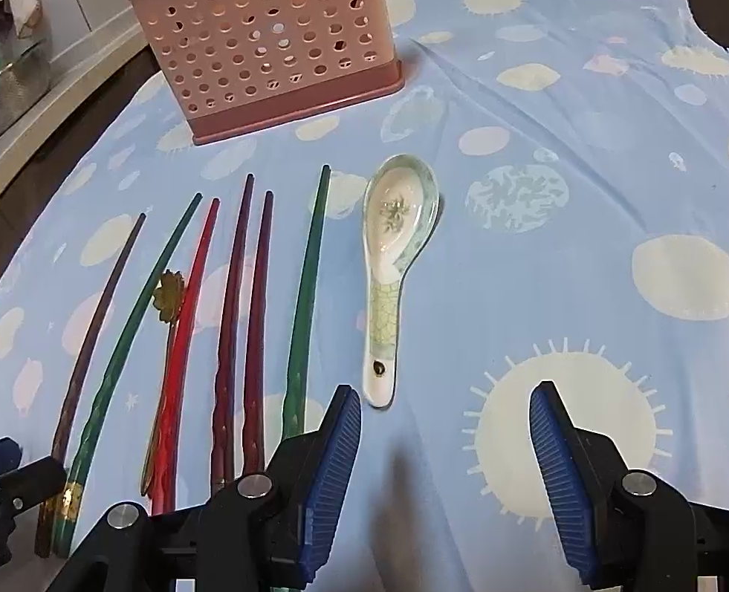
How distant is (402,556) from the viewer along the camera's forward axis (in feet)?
0.43

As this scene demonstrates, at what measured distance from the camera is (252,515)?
0.07m

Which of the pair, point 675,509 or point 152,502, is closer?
point 675,509

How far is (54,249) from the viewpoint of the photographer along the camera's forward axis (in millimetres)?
338

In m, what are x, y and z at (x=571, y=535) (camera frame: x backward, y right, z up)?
(-0.073, 0.038, -0.047)

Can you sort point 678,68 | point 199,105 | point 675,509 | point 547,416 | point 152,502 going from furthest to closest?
point 199,105
point 678,68
point 152,502
point 547,416
point 675,509

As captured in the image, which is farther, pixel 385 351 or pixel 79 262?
pixel 79 262

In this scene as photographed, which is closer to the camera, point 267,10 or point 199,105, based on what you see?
point 267,10

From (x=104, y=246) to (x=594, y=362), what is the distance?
0.33 m

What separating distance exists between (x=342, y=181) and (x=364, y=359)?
12.3 centimetres

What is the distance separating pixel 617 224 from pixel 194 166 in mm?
300

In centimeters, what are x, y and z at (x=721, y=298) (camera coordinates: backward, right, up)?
(-14.5, 14.2, -0.2)

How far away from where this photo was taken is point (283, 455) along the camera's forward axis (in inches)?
3.68

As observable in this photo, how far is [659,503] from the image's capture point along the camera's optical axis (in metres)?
0.06

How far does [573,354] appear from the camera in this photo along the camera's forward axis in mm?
154

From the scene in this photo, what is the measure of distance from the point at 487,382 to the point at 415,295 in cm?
5.2

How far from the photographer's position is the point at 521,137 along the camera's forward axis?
0.798 ft

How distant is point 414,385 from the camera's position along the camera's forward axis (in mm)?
168

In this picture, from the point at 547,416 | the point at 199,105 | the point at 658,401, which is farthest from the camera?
the point at 199,105

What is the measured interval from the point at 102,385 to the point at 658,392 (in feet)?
0.85

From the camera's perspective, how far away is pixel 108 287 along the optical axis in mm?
272

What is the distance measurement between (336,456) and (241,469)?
8.5 centimetres

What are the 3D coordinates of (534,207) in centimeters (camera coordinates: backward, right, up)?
(-20.5, 8.0, 4.2)
